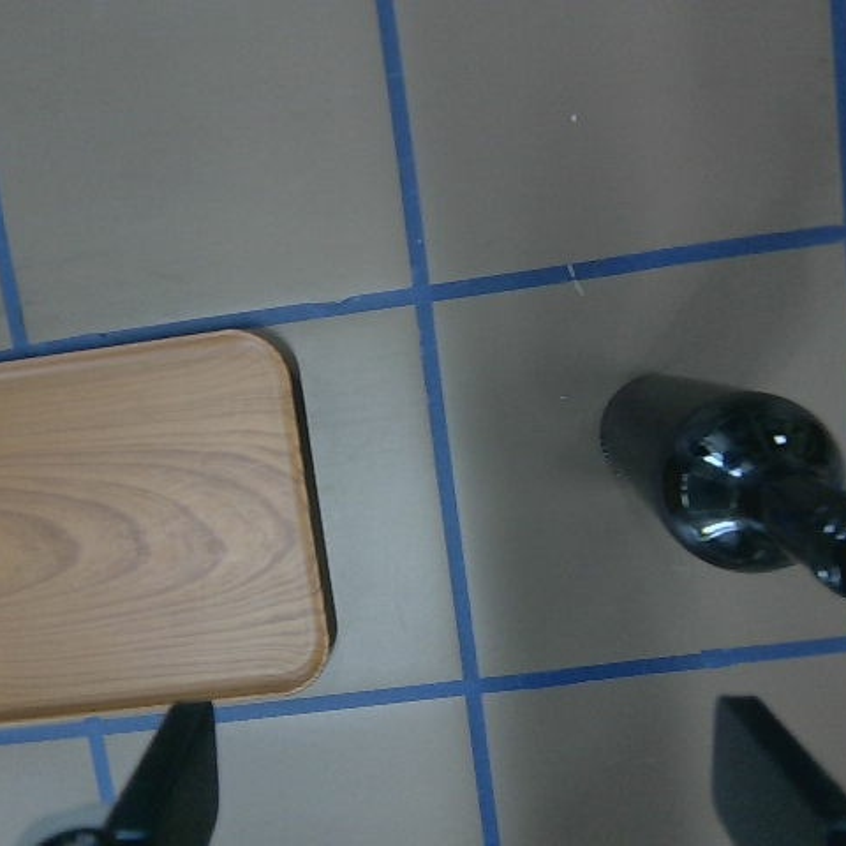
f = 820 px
For the bottle at [737, 467] to get to the tray at [71, 533], it must be dragged across the image to the left.
Pushing the tray at [71, 533] to the bottle at [737, 467] moves it, in depth from the camera, closer
